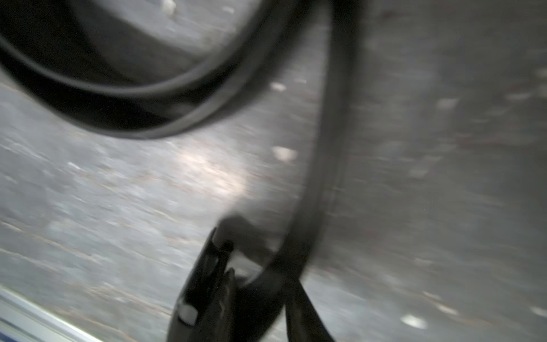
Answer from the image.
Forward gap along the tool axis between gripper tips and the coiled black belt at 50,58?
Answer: 1.3 inches
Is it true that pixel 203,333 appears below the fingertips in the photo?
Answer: Yes
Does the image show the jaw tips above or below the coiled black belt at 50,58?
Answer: Below
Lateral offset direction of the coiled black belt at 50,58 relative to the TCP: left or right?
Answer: Left
